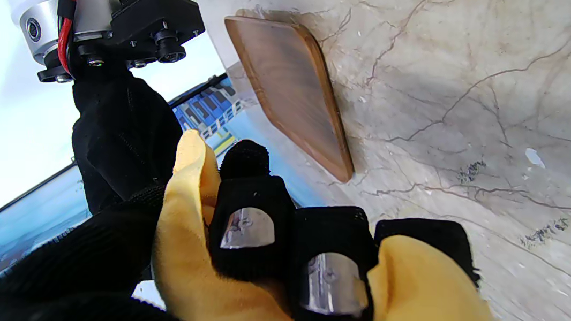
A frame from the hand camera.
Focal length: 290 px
Which is farther away in this picture, point x=67, y=186 or point x=280, y=216? Answer: point x=67, y=186
How far away does point x=167, y=271 sit from the point where this was shot? (Unit: cm) Answer: 7.4 cm
Is point x=181, y=259 out past 9.9 cm from the camera? Answer: no
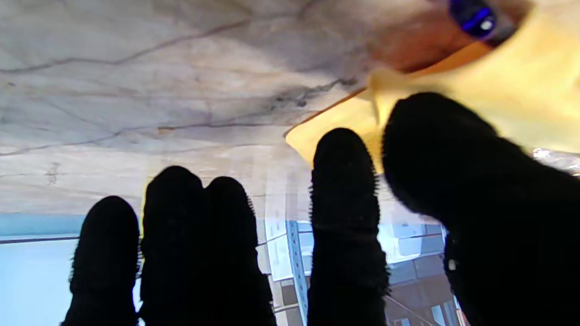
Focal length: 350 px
Which is farther away in this picture, point x=466, y=153 or point x=184, y=208? Answer: point x=184, y=208
How far away does point x=69, y=253 sit from the point where this was shot? (Unit: cm) Answer: 35.1 cm
Is point x=433, y=146 out past 10 cm from the camera? Answer: no
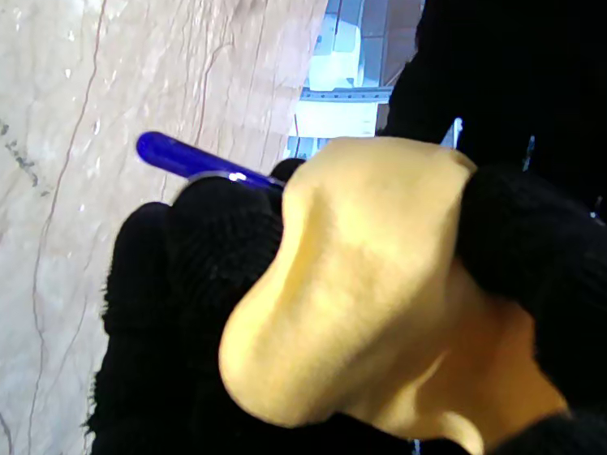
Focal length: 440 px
Which is farther away in this picture, point x=366, y=354 or point x=403, y=37? Answer: point x=403, y=37
How far away does point x=75, y=417 sit from the point where this was shot? (Unit: cm) Answer: 26.9 cm
Is point x=418, y=161 out past 5 cm from the camera? Answer: yes
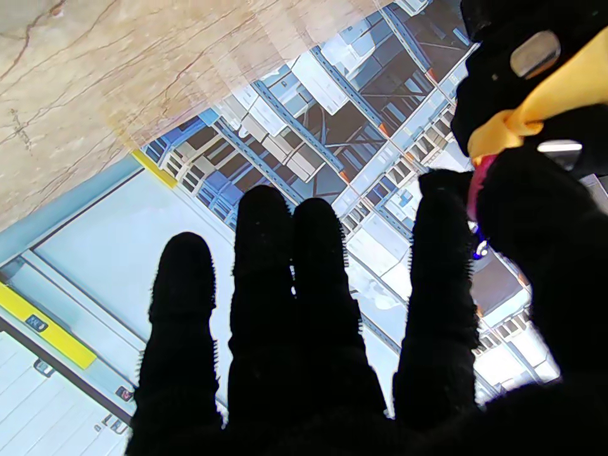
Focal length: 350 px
Which is farther away in this picture, point x=491, y=44 or point x=180, y=45? Answer: point x=180, y=45
How far away does point x=437, y=267 sit from the point where this was shot? (Unit: cm) Answer: 11.1 cm
Is point x=105, y=270 out past 60 cm from the camera? Answer: no
